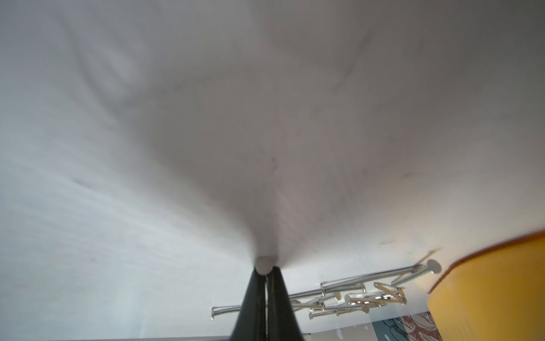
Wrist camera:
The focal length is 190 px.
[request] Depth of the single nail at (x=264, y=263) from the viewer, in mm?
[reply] 85 millimetres
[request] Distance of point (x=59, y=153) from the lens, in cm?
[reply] 3.5 centimetres
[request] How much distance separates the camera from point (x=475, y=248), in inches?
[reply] 4.6 inches
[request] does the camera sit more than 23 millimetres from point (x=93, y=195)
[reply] yes
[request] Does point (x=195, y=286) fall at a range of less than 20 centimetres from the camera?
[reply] yes
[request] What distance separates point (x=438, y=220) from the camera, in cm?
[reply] 7.8 centimetres
